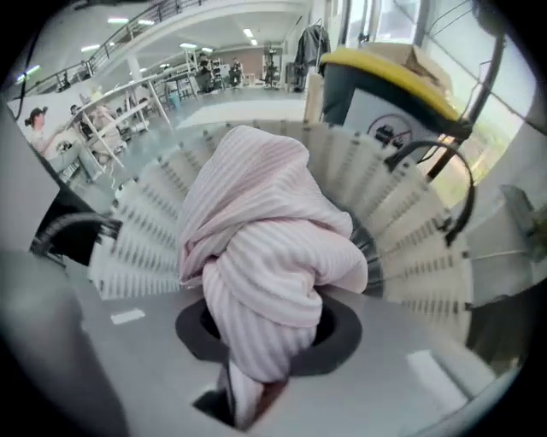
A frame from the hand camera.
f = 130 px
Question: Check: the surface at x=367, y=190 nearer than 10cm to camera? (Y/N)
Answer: N

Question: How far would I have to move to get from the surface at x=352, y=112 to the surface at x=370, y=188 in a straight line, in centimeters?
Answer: 18.5cm

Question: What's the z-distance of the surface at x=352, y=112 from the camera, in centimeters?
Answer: 21.3cm

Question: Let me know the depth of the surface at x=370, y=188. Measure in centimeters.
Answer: 18.7cm

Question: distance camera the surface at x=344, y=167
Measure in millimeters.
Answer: 204mm

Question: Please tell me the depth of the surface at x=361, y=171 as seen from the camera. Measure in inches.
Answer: 7.4in

